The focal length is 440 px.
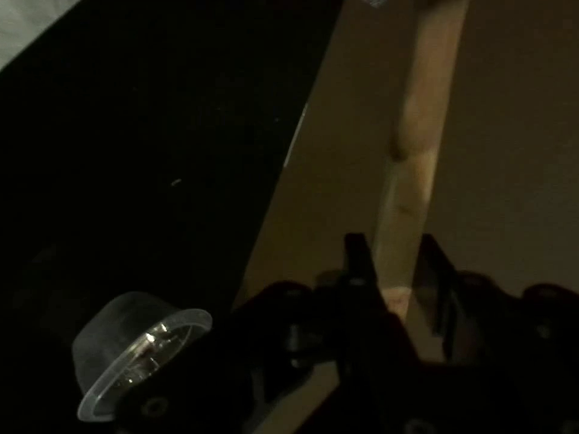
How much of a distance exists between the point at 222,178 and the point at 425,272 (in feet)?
1.377

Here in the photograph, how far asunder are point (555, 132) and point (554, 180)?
4.2 centimetres

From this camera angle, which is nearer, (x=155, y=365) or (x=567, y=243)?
(x=567, y=243)

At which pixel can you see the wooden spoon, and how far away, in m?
(419, 144), 0.151 m

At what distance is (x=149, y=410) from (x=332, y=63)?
0.513 m

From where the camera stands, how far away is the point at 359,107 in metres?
0.533

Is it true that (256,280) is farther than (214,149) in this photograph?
Yes

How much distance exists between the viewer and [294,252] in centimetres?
68.5

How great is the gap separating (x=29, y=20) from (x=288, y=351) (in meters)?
0.272

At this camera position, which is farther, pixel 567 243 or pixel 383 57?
pixel 383 57

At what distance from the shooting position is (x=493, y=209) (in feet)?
1.411

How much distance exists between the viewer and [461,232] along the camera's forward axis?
46.4 cm

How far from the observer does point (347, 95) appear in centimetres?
53.8

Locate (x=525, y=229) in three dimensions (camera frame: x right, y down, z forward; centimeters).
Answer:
(22.4, 1.2, 41.3)

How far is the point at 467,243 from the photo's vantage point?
463mm

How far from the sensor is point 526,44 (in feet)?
1.207

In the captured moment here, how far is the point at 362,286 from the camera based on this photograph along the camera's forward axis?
12.5 centimetres

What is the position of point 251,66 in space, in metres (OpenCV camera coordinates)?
(-0.039, -0.154, 0.454)
